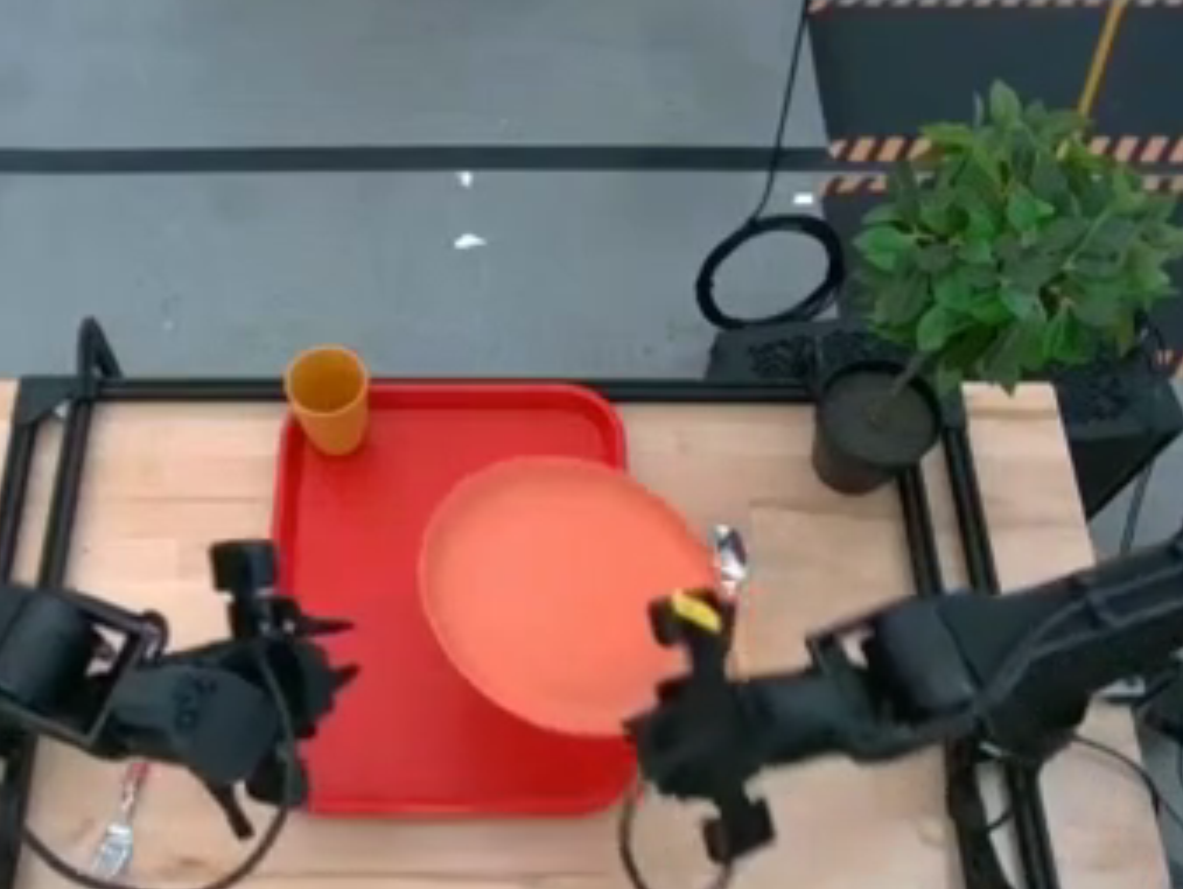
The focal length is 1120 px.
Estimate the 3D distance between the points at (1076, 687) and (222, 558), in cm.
64.1
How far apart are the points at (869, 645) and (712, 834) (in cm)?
17.5
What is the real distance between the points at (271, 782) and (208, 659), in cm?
10.2
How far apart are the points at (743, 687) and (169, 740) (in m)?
0.32
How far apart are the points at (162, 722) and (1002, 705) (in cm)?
66.9
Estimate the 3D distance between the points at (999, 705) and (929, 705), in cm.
34.1
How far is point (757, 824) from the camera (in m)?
0.75
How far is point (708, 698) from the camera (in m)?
0.63
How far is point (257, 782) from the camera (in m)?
0.76
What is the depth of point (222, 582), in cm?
74.8
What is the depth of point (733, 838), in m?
0.73
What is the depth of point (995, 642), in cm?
61.4
